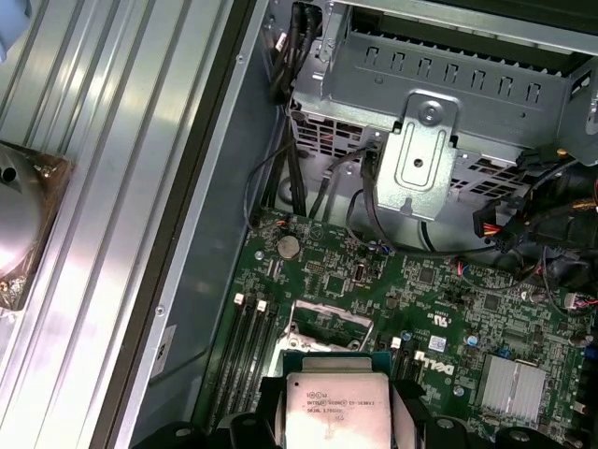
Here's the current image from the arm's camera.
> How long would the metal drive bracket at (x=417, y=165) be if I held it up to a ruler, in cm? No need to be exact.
8
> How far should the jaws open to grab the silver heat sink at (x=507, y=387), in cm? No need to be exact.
5
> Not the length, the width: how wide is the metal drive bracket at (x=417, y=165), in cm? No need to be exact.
5
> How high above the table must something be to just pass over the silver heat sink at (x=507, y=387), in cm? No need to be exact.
5
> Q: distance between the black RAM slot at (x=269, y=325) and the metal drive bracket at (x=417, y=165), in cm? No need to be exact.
18
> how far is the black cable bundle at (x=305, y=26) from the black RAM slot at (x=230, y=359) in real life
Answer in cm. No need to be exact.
26
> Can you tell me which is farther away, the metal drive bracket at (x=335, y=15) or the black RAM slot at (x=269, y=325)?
black RAM slot
